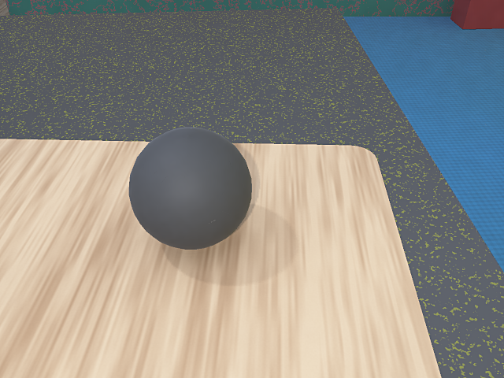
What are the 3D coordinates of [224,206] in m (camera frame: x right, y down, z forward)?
(-0.011, 0.007, 0.191)

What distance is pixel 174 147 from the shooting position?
0.622 ft

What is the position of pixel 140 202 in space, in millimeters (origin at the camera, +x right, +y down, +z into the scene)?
(-47, 6, 192)

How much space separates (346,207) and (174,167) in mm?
103

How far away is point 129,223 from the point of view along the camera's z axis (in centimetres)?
23.6

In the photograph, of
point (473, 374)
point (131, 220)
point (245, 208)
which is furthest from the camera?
point (131, 220)

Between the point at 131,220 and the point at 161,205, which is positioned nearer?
the point at 161,205

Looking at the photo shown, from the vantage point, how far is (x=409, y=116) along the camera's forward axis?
2.003 metres

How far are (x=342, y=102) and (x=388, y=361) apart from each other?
8.34 inches

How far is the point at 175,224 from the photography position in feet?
0.617

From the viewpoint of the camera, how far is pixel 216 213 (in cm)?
19.0

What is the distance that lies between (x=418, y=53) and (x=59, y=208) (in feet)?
8.779

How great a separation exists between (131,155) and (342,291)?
0.159m

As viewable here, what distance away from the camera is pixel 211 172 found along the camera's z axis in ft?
0.613

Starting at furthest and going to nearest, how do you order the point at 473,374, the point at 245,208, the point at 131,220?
the point at 131,220
the point at 245,208
the point at 473,374

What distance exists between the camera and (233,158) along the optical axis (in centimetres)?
19.7

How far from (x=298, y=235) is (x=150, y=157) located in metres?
0.084

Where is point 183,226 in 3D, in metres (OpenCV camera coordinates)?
(-0.028, 0.016, 0.189)

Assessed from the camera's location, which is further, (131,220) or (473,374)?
(131,220)

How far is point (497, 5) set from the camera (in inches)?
109.67

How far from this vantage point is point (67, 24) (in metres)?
0.488

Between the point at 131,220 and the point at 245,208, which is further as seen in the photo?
the point at 131,220
